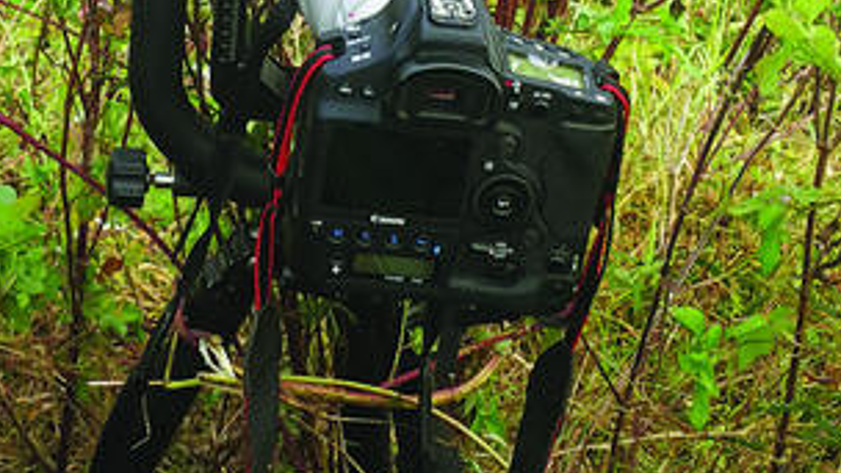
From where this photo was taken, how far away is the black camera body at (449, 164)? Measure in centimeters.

93.8

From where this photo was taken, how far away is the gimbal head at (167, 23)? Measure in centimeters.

103.0

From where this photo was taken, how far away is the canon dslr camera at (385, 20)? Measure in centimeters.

91.7

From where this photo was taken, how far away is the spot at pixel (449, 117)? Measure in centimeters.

89.8

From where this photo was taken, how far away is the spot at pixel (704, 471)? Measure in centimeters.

126.6

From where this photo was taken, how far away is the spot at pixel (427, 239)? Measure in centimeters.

95.2

